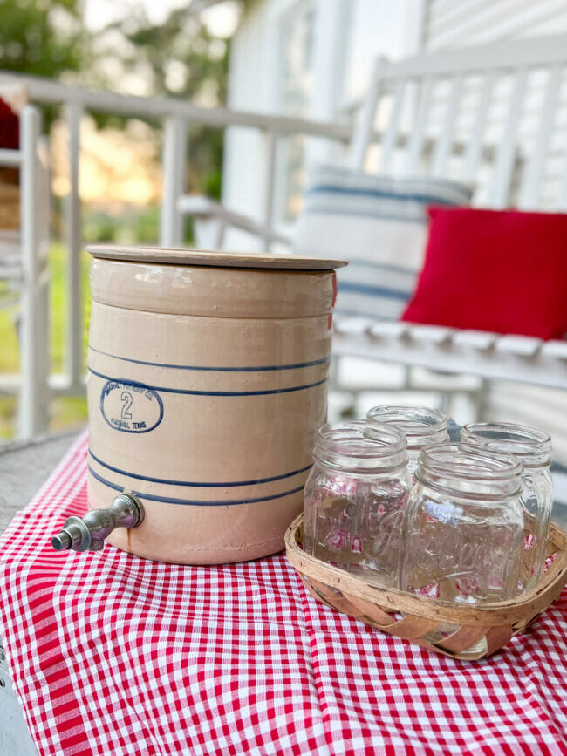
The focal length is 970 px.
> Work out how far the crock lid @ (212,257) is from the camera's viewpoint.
0.901 m
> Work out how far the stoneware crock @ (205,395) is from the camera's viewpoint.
0.933 m
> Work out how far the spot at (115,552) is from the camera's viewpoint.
0.996 m
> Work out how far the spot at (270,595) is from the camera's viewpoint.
0.942 m
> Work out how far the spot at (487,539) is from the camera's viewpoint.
0.852 m
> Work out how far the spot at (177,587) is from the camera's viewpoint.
0.946 m
